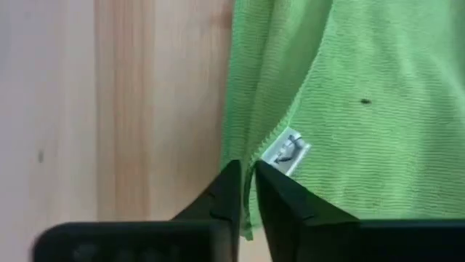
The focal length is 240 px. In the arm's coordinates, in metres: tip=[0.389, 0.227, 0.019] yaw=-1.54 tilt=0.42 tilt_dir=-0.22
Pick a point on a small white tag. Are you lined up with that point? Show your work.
Small white tag: at (285, 153)
Where the gripper would land: (246, 166)
Gap right in the image ≈ 0.021 m
Gap up in the image ≈ 0.007 m
Image right, in the arm's axes = (cos(yaw), sin(yaw)) = (cos(-1.54), sin(-1.54)) = (0.031, -1.000)
Image up, in the arm's axes = (-sin(yaw), cos(yaw)) = (1.000, 0.031)
Move = gap right × image right + gap up × image up = 0.021 × (0.031, -1.000) + 0.007 × (1.000, 0.031) = (0.008, -0.021) m
Target = tip + move = (0.389, 0.227) + (0.008, -0.021) = (0.397, 0.206) m
Distance to move = √(0.008² + (-0.021)²) = 0.022 m
Lined up (within 0.02 m)? 0.022 ≥ 0.02, so no
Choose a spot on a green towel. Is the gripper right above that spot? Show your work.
Green towel: at (347, 65)
Where the gripper would land: (246, 166)
Gap right in the image ≈ 0.062 m
Gap up in the image ≈ 0.060 m
Image right, in the arm's axes = (cos(yaw), sin(yaw)) = (cos(-1.54), sin(-1.54)) = (0.031, -1.000)
Image up, in the arm's axes = (-sin(yaw), cos(yaw)) = (1.000, 0.031)
Move = gap right × image right + gap up × image up = 0.062 × (0.031, -1.000) + 0.060 × (1.000, 0.031) = (0.062, -0.060) m
Target = tip + move = (0.389, 0.227) + (0.062, -0.060) = (0.451, 0.167) m
Distance to move = √(0.062² + (-0.060)²) = 0.086 m
Lined up (within 0.02 m)? 0.086 ≥ 0.02, so no
